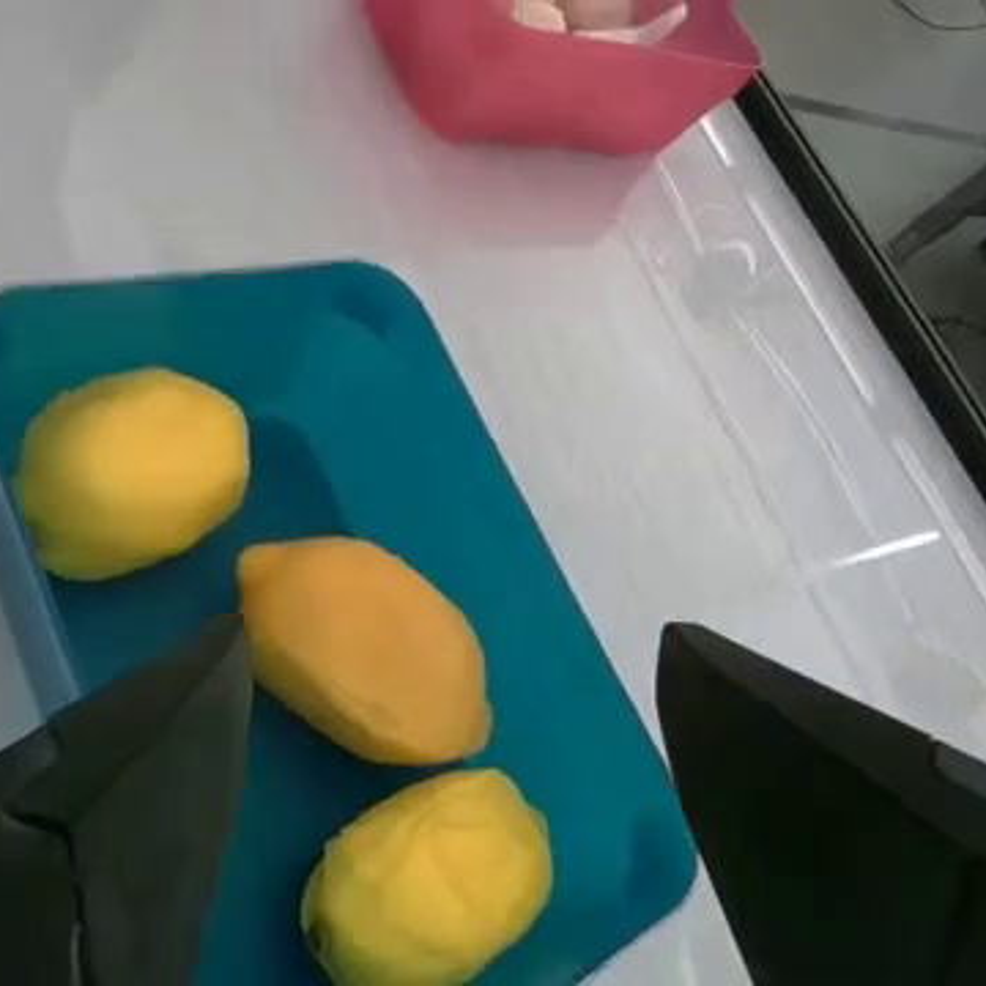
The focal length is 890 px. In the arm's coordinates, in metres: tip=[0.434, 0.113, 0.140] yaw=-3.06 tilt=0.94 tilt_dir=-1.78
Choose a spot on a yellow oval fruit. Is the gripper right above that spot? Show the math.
Yellow oval fruit: pixel (425, 891)
Spot straight below the gripper: (210, 839)
Error right in the picture: about 0.041 m
Error up in the picture: about -0.014 m
Picture right, in the arm's axes = (cos(yaw), sin(yaw)) = (cos(-3.06), sin(-3.06)) = (-0.997, -0.082)
Picture up, in the arm's axes = (-sin(yaw), cos(yaw)) = (0.082, -0.997)
Move = error right * picture right + error up * picture up = 0.041 * (-0.997, -0.082) + (-0.014) * (0.082, -0.997) = (-0.042, 0.011) m
Goal = tip + move = (0.434, 0.113) + (-0.042, 0.011) = (0.392, 0.124) m
Distance to move = sqrt((-0.042)^2 + 0.011^2) = 0.043 m
Lined up (within 0.02 m)? 0.043 >= 0.02, so no
